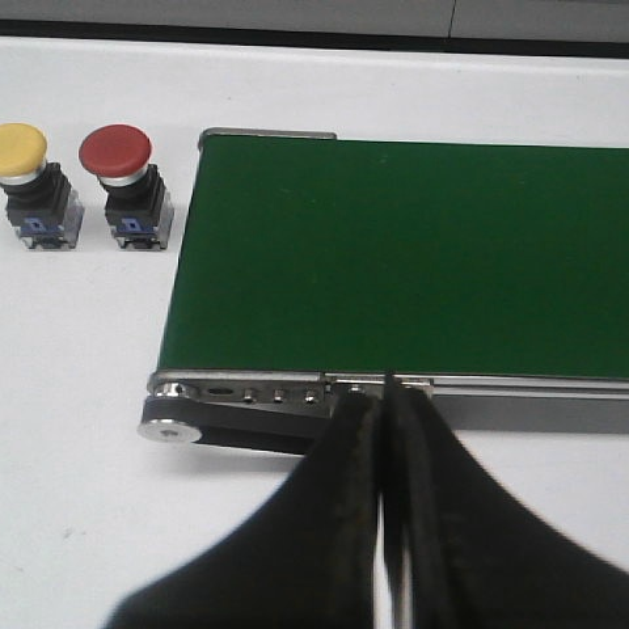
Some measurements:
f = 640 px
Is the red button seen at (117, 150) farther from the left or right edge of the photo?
right

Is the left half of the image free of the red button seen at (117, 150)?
no

